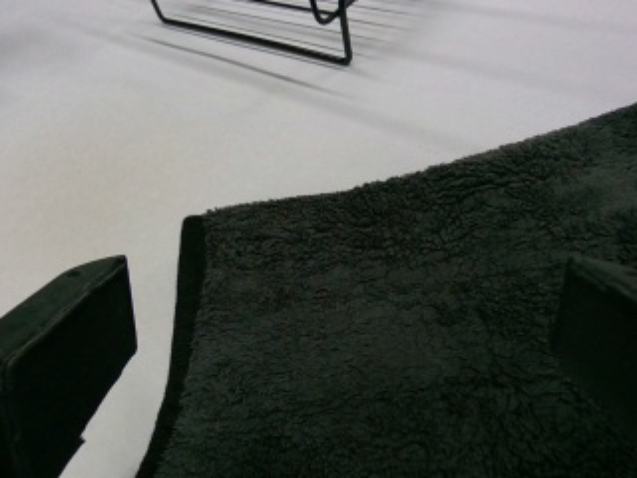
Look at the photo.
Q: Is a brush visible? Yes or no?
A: no
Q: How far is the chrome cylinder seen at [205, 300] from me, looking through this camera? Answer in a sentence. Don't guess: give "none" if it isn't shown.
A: none
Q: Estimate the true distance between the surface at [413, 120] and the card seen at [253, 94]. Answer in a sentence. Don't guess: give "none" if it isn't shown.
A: none
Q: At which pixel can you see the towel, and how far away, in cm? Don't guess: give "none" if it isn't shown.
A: [436, 299], 13.9 centimeters
